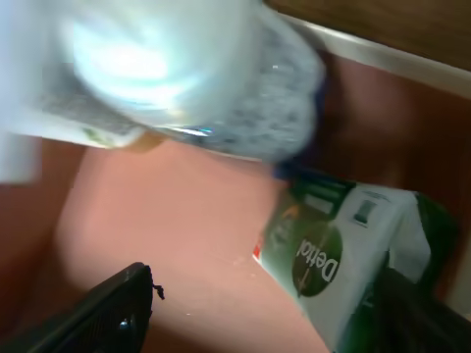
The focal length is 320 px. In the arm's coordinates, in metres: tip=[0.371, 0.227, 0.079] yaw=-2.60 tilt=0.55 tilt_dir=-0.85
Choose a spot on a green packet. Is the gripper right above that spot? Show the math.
Green packet: pixel (341, 260)
Going straight down, the gripper lands at: (276, 252)
Error right in the picture ≈ 0.026 m
Error up in the picture ≈ 0.009 m (as if seen from straight overhead; perspective puts the point's pixel below the landing spot)
Picture right, in the arm's axes = (cos(yaw), sin(yaw)) = (cos(-2.60), sin(-2.60)) = (-0.857, -0.516)
Picture up, in the arm's axes = (-sin(yaw), cos(yaw)) = (0.516, -0.857)
Move = error right × picture right + error up × picture up = 0.026 × (-0.857, -0.516) + 0.009 × (0.516, -0.857) = (-0.018, -0.021) m
New position = tip + move = (0.371, 0.227) + (-0.018, -0.021) = (0.353, 0.206) m
Length of the move = √((-0.018)² + (-0.021)²) = 0.028 m
Lined up (within 0.02 m)? 0.028 ≥ 0.02, so no
